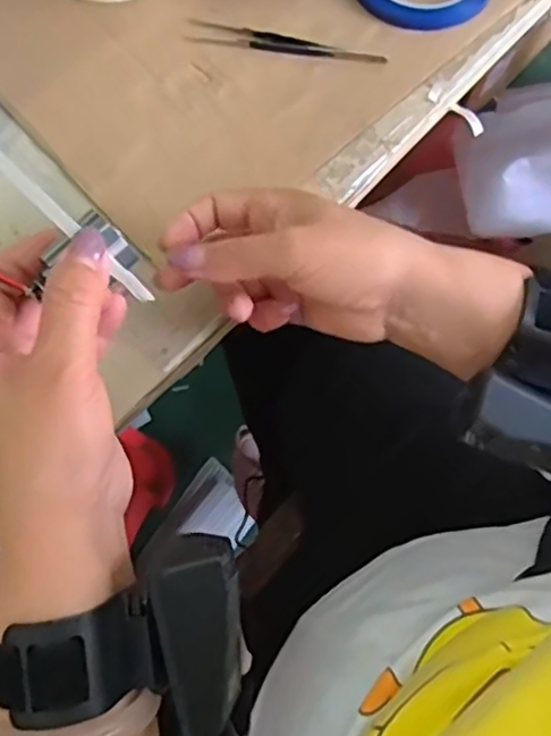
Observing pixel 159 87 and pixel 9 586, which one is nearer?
pixel 9 586

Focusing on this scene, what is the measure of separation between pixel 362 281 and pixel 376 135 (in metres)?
0.16

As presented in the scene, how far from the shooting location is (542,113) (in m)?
0.93

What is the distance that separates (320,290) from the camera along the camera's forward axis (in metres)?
0.31

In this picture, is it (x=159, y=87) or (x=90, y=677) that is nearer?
(x=90, y=677)

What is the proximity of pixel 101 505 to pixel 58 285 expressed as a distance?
8.3cm

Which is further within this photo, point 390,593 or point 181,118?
point 181,118

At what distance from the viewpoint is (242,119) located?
0.42 metres

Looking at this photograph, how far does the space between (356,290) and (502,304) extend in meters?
0.07

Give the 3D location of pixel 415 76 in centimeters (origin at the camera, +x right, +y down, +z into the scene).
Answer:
(9.2, -19.2, 43.8)

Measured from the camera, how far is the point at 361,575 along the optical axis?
0.41 m

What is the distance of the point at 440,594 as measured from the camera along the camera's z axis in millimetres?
367

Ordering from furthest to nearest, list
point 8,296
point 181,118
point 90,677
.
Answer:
point 181,118, point 8,296, point 90,677

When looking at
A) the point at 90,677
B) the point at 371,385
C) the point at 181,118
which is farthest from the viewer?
the point at 371,385

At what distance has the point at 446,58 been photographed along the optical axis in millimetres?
444

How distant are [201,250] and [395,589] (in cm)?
21.4

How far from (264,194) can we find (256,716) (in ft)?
0.96

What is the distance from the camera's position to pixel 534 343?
31.4 cm

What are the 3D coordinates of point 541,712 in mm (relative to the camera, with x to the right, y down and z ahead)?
(87, 112, 229)

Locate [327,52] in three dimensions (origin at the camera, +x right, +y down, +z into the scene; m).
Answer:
(0.034, -0.207, 0.434)

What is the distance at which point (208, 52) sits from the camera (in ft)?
1.43

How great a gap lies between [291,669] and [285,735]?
1.30 inches

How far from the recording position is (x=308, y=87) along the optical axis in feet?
1.40
